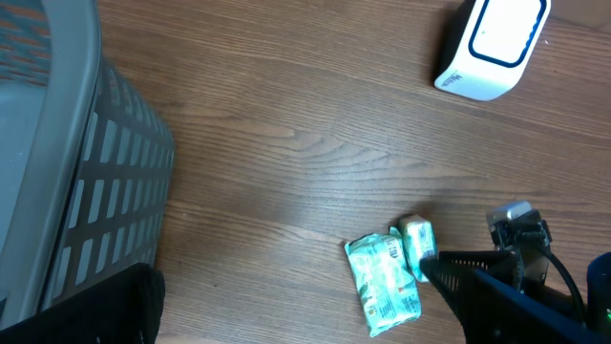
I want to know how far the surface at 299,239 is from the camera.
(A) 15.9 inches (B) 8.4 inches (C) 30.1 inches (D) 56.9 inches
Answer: A
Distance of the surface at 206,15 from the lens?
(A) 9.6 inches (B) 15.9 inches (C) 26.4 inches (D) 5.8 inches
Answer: B
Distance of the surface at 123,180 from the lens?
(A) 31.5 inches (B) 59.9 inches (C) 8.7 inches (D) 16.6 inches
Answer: C
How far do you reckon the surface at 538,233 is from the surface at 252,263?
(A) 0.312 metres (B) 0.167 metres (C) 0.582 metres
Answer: A
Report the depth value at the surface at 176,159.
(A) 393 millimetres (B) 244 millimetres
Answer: A
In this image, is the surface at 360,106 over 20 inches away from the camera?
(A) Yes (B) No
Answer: B
